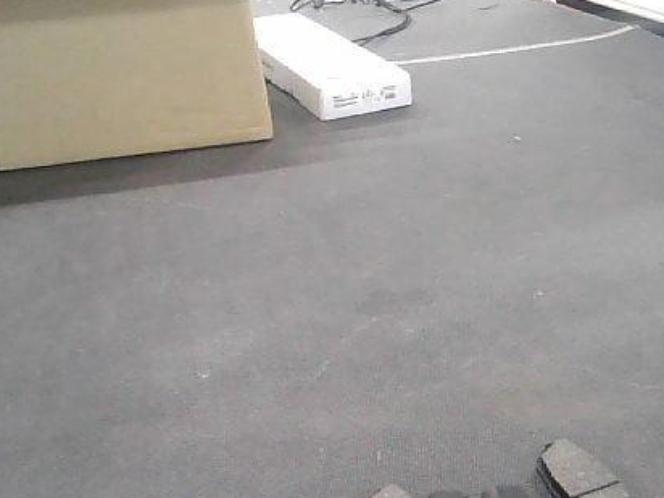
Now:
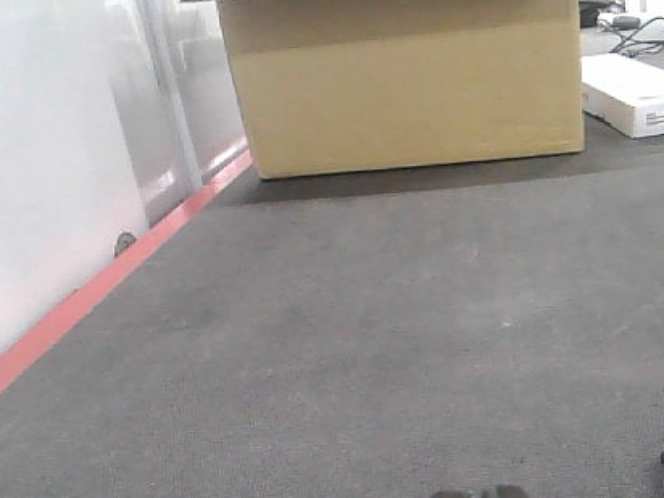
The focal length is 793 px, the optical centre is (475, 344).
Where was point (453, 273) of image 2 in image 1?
[141, 311]
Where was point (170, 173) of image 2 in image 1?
out of view
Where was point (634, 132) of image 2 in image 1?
[323, 115]
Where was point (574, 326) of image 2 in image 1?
[274, 371]
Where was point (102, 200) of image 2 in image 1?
out of view
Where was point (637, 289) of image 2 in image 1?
[334, 318]
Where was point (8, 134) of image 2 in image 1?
out of view
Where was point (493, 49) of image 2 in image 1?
[159, 33]
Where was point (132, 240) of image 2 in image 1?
out of view
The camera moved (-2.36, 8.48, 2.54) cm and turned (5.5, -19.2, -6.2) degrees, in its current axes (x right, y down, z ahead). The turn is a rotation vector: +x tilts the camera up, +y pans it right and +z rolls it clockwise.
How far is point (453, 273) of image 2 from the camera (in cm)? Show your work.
Match in image 1: (141, 311)
Lens distortion: small
Without the rotation = (141, 311) rotated by (-5.5, 19.2, 6.2) degrees = (425, 368)
Shift in y = 368 - 273 = 95 px
Pixels from centre = 368 - 344 = 24 px
Depth = (focal length × move down - pixels from centre × move ahead) / shift = (793 × 8.48 - 24 × 2.54) / 95 = (6724.64 - 60.96) / 95 = 6663.68 / 95 = 70.1 cm
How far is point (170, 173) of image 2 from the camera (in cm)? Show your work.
Match in image 1: out of view, so can't triangulate
Depth by eye ≈ 107.9 cm
